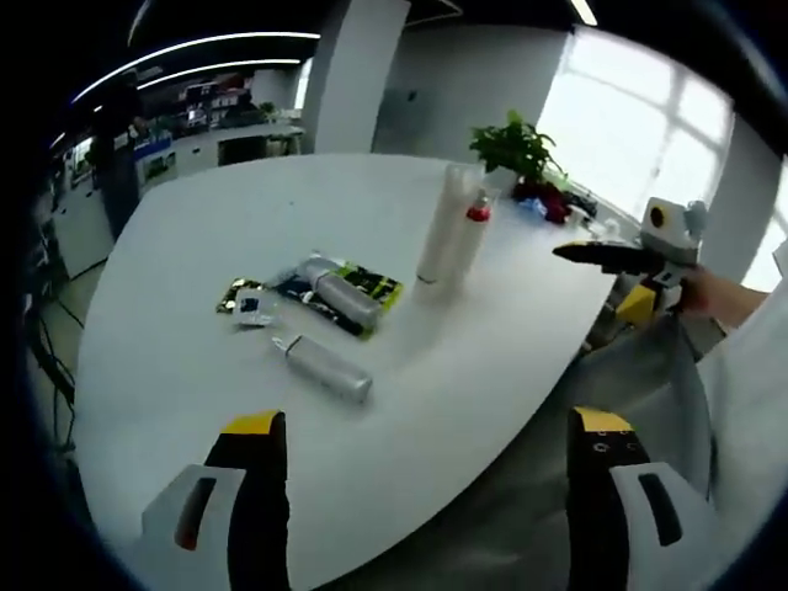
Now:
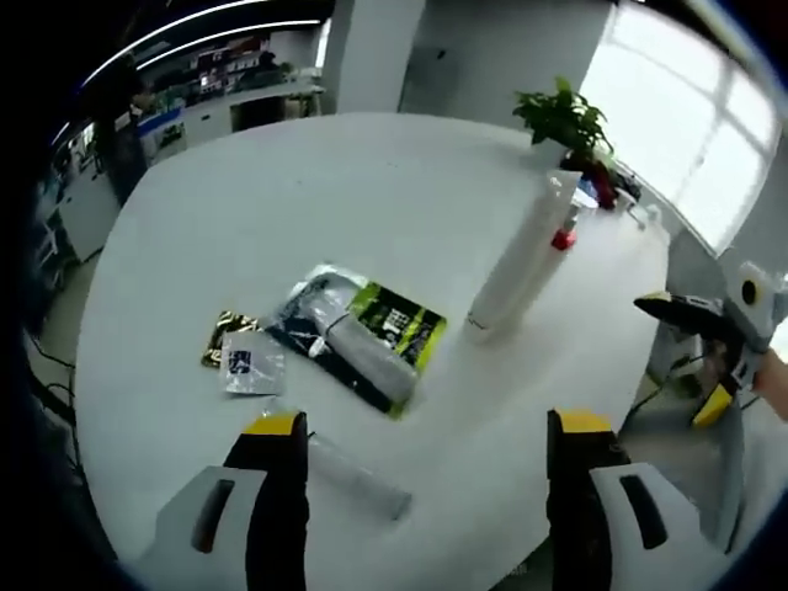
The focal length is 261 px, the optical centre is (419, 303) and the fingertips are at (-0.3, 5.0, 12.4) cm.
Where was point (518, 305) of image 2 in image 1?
[457, 268]
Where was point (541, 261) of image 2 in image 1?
[462, 229]
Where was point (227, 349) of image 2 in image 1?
[239, 298]
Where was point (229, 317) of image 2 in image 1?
[241, 281]
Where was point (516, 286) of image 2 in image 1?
[446, 243]
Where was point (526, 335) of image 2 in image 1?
[469, 295]
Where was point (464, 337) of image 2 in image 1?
[417, 295]
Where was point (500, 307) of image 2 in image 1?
[437, 263]
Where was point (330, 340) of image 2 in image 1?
[318, 290]
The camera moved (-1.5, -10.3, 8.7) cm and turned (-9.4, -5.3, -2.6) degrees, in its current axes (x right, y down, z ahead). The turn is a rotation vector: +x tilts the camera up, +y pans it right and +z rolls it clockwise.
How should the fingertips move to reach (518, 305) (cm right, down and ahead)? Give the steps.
In image 1: (457, 268)
Lens distortion: small
With the camera's turn undone = (457, 268) rotated by (9.4, 5.3, 2.6) degrees = (487, 224)
Disparity in y = 224 - 305 = -81 px
Pixels from centre = 224 - 303 = -79 px
Depth = (focal length * move down - pixels from centre * move ahead) / disparity = (261 * (-10.3) - (-79) * 8.7) / (-81) = (-2688.3 - (-687.3)) / (-81) = -2001 / (-81) = 24.7 cm
Right of the camera: about 9.9 cm
Down from the camera: about 0.3 cm
From the fingertips = (right, down, depth) - fingertips = (9.9, 0.3, 24.7) - (-0.3, 5.0, 12.4) = (10.2, -4.7, 12.3) cm
Between the fingers? no
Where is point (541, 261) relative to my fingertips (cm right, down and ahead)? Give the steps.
In image 1: (462, 229)
Lens distortion: small
With the camera's turn undone = (462, 229) rotated by (9.4, 5.3, 2.6) degrees = (496, 181)
Disparity in y = 181 - 261 = -80 px
Pixels from centre = 181 - 303 = -122 px
Depth = (focal length * move down - pixels from centre * move ahead) / disparity = (261 * (-10.3) - (-122) * 8.7) / (-80) = (-2688.3 - (-1061.4)) / (-80) = -1626.9 / (-80) = 20.3 cm
Right of the camera: about 10.3 cm
Down from the camera: about -3.6 cm
From the fingertips = (right, down, depth) - fingertips = (10.3, -3.6, 20.3) - (-0.3, 5.0, 12.4) = (10.6, -8.6, 7.9) cm
Between the fingers? no
